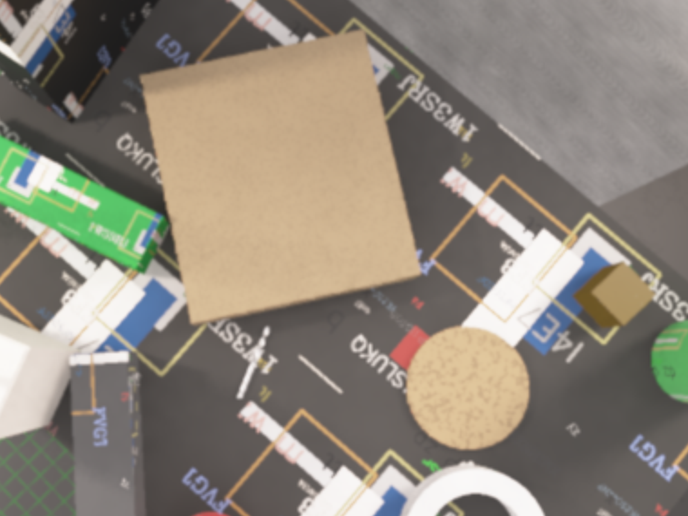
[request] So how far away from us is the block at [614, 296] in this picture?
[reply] roughly 56.4 cm
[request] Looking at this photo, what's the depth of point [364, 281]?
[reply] roughly 54.9 cm
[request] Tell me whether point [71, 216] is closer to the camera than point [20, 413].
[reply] no
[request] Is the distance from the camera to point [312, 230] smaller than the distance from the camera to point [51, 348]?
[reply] no
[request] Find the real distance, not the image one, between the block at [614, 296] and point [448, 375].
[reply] roughly 13.9 cm
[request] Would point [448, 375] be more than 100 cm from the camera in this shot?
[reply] no
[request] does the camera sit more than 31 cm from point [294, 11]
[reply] yes
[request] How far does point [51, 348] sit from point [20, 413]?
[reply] roughly 4.8 cm
